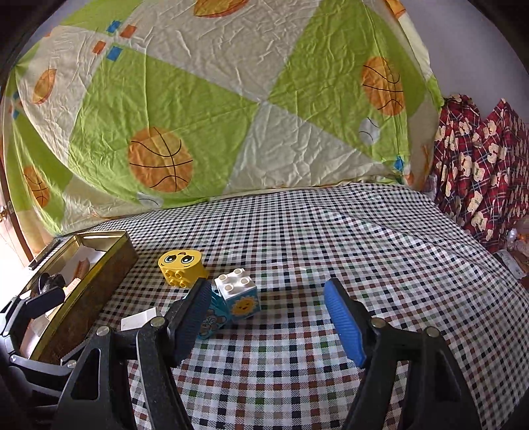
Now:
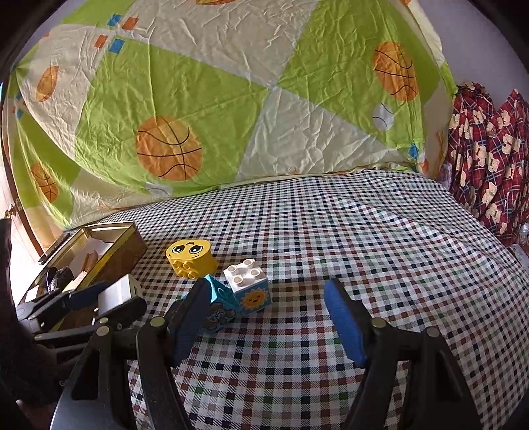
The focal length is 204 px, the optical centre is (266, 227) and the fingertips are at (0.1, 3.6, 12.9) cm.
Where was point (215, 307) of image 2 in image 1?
[208, 313]
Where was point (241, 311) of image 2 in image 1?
[231, 318]
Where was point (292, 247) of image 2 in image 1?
[279, 257]
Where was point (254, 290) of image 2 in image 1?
[244, 298]
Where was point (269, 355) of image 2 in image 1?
[260, 359]
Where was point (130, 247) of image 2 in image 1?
[122, 256]
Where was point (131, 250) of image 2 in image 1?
[123, 259]
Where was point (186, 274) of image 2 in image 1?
[177, 283]
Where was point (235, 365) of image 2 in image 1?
[227, 368]
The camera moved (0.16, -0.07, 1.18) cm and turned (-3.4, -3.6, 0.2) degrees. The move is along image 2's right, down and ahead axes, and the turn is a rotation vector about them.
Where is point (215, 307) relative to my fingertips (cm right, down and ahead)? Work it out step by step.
In image 1: (208, 313)
Lens distortion: small
With the camera's turn undone = (208, 313) rotated by (3.4, 3.6, -0.2) degrees = (223, 298)
Disparity in y = 298 - 307 = -9 px, too small to triangulate
Depth by eye ≈ 15.1 cm
Right of the camera ≈ -4.1 cm
Down from the camera ≈ 6.4 cm
Offset = (right, down, depth) - fingertips = (-4.1, 6.4, 15.1) - (0.1, 3.6, 12.9) = (-4.2, 2.8, 2.2) cm
Between the fingers? no
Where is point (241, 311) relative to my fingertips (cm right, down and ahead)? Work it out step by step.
In image 1: (231, 318)
Lens distortion: small
With the camera's turn undone = (231, 318) rotated by (3.4, 3.6, -0.2) degrees = (245, 303)
Disparity in y = 303 - 311 = -8 px, too small to triangulate
Depth by eye ≈ 17.1 cm
Right of the camera ≈ -2.3 cm
Down from the camera ≈ 7.5 cm
Offset = (right, down, depth) - fingertips = (-2.3, 7.5, 17.1) - (0.1, 3.6, 12.9) = (-2.4, 3.9, 4.2) cm
Between the fingers? no
